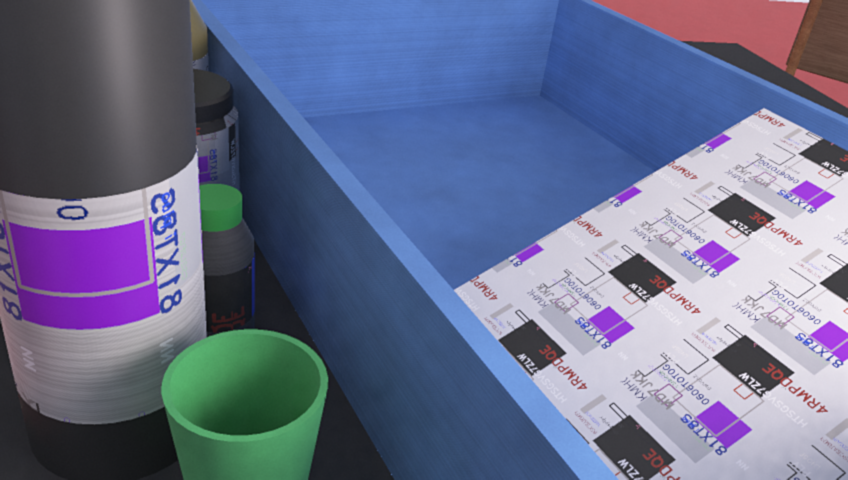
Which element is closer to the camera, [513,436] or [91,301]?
[513,436]

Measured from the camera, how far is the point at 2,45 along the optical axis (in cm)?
25.0

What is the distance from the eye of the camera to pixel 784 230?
44.1 cm

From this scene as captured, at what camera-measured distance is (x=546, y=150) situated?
73.9cm

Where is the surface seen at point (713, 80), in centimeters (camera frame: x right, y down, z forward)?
(24.6, -13.5, 64.8)

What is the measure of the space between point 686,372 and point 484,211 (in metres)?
0.27

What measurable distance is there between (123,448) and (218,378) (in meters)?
0.06

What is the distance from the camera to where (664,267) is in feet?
1.43

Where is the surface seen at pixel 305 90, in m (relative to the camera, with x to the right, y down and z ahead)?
(-0.113, -0.142, 0.726)

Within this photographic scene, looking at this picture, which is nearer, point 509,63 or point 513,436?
point 513,436

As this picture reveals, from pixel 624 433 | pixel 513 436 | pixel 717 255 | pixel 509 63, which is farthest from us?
pixel 509 63

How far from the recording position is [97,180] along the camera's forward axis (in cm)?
28.1

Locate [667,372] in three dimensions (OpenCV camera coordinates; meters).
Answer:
(0.123, 0.067, 0.386)

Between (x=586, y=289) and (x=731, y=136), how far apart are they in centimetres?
16.5

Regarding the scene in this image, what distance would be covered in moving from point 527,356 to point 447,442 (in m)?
0.10

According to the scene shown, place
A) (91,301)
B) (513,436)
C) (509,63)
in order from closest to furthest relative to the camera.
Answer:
(513,436) < (91,301) < (509,63)

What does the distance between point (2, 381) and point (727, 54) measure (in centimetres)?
102.0

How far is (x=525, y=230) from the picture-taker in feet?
1.98

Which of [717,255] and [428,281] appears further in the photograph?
[717,255]

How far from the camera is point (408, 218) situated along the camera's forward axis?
1.965 ft

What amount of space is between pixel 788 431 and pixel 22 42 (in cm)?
35.2

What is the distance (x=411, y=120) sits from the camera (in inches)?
30.07

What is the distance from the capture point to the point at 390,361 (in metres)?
0.36
